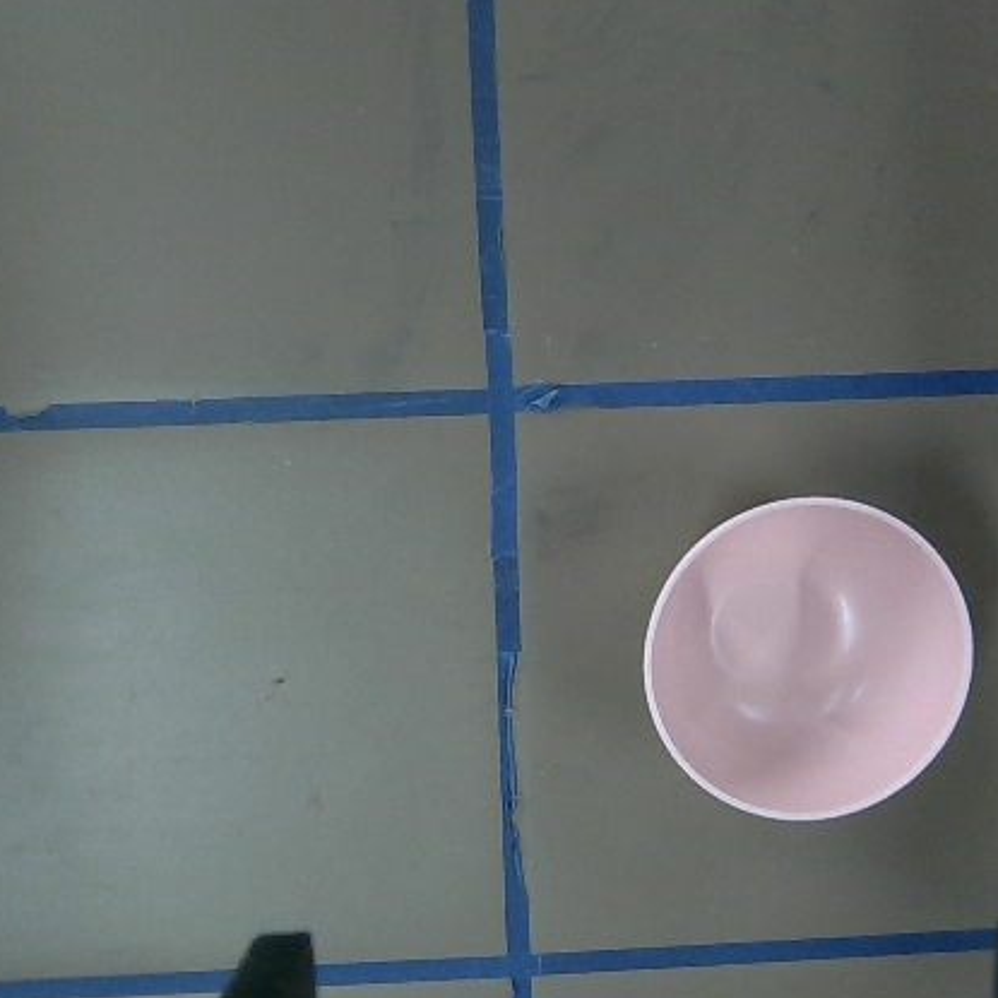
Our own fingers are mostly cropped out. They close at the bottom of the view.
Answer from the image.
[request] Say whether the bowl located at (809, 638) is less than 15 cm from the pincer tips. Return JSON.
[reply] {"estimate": false}
